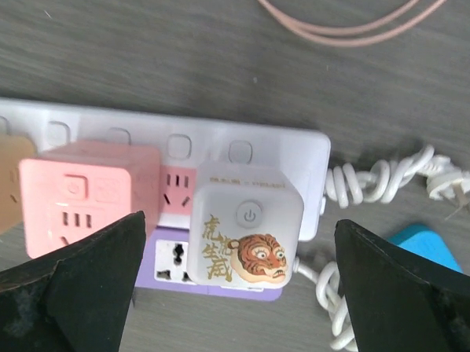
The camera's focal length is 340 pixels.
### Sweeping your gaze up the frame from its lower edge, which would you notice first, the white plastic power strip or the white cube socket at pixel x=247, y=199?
The white cube socket

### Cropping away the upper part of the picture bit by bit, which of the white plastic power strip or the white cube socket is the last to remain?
The white cube socket

